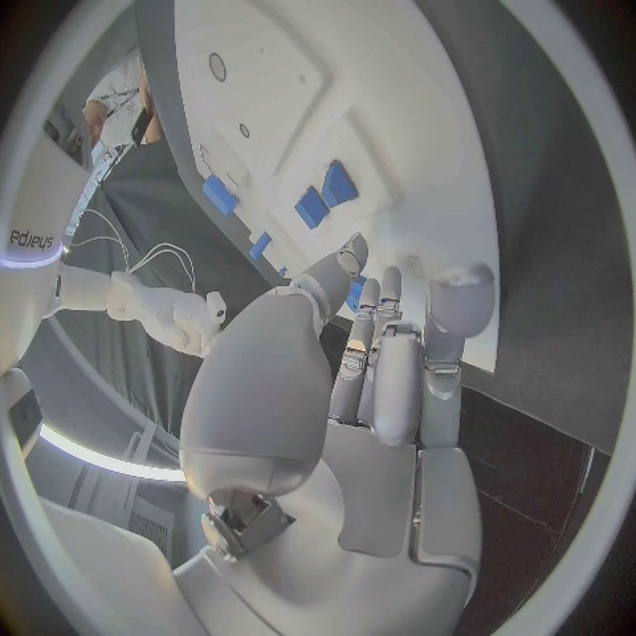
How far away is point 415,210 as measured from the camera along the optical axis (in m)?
0.09

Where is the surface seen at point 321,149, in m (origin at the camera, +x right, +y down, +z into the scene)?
(0.000, -0.086, 0.095)

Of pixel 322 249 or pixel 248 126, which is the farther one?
pixel 322 249

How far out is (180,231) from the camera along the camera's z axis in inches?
46.66

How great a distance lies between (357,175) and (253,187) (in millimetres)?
168

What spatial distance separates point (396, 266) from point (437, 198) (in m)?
0.07

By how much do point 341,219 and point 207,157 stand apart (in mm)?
194

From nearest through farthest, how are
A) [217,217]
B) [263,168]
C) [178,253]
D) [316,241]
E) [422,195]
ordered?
[422,195], [263,168], [316,241], [217,217], [178,253]

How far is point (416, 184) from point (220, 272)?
1608mm

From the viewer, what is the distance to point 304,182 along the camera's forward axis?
13.1 centimetres

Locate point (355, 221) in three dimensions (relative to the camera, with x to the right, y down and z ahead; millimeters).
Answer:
(27, -63, 137)

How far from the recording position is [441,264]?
103 mm

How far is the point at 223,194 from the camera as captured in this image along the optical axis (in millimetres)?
255

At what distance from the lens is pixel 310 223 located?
0.14 m

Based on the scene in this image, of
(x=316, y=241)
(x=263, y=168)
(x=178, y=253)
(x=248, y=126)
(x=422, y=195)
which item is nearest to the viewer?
(x=422, y=195)

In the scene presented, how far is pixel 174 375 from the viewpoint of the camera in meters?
1.22

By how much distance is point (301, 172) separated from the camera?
0.12 meters

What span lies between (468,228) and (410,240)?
0.140 feet

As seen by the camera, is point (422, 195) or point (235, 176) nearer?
point (422, 195)

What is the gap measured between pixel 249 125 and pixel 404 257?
153 millimetres

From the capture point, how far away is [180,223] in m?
1.18

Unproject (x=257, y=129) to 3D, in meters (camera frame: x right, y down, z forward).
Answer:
(-0.051, -0.122, 0.109)

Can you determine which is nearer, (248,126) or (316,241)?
(248,126)
